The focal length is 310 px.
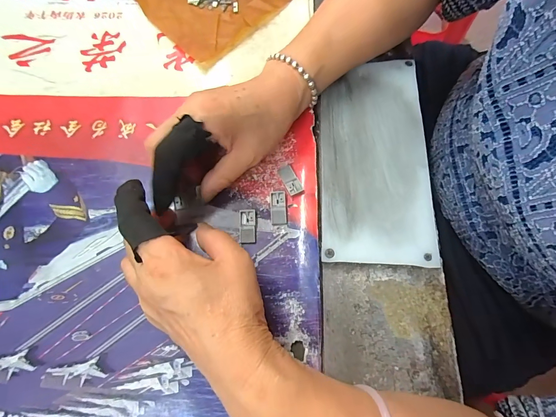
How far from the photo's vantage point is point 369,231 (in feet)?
0.830

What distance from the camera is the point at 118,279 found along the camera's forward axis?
0.827 ft

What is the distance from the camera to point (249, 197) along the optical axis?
10.62 inches

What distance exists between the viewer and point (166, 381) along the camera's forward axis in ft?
0.750

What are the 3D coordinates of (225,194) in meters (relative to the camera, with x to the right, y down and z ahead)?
(-0.046, -0.012, 0.273)

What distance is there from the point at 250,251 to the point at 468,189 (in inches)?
9.39

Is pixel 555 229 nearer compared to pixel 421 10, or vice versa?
pixel 555 229

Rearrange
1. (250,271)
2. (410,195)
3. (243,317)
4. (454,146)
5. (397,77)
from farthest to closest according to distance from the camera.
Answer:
(454,146), (397,77), (410,195), (250,271), (243,317)

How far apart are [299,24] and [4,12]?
1.087 ft

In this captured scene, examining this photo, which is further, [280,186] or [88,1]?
[88,1]

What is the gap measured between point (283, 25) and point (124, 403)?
14.97 inches

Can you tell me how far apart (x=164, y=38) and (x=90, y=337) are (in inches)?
11.74

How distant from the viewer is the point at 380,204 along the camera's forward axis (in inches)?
10.28

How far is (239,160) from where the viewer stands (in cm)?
24.3

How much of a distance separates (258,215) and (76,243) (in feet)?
0.515

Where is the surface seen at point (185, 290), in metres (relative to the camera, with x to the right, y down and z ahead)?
(-0.055, 0.049, 0.183)

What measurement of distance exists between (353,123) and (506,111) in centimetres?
11.4

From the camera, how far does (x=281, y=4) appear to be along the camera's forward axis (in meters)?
0.335

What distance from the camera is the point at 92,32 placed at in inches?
13.07

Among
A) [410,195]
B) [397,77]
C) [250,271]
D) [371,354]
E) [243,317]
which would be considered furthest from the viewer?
[397,77]

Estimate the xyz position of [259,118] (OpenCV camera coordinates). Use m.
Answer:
(-0.014, -0.069, 0.232)

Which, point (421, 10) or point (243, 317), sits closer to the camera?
point (243, 317)

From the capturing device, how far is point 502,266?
1.056 ft
